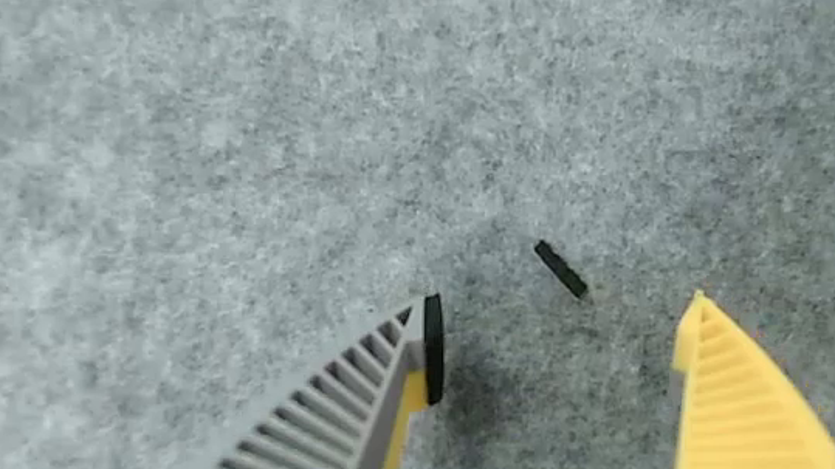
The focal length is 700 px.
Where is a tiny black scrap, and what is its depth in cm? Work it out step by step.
Position in the image: (560, 271)
Edge pixels: (537, 243), (585, 294)
Size in the image = sqrt((585 - 537)**2 + (294 - 243)**2) = 70 px
True size ~ 1.3 cm
Depth = focal length * true size / size in the image = 700 * 1.3 / 70 = 13.0 cm
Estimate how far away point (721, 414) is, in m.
0.102
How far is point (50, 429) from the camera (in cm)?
12.8
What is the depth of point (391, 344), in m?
0.116
